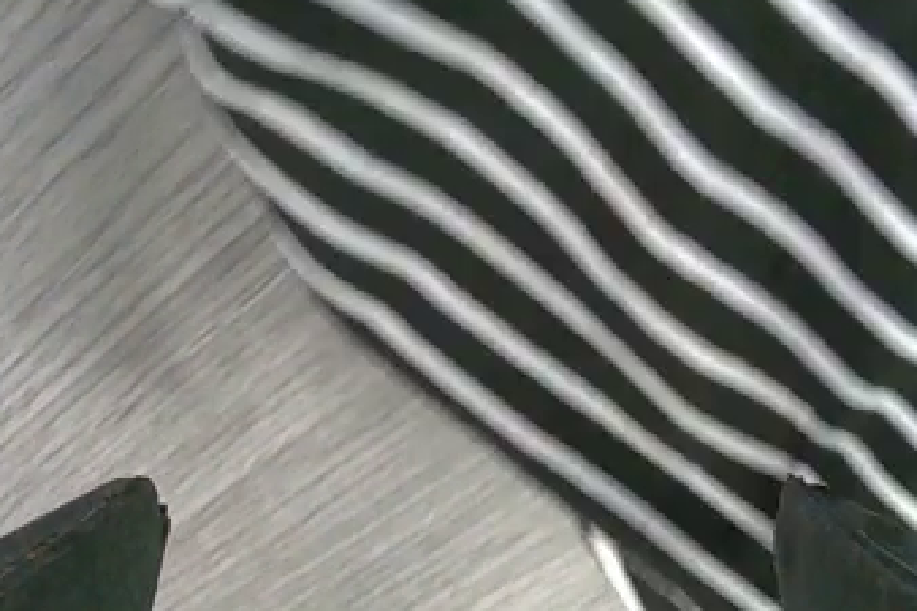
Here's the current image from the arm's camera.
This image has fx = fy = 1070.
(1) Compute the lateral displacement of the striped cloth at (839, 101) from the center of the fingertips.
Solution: right by 4.4 cm
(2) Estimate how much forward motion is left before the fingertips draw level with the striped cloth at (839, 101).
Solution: 2.1 cm
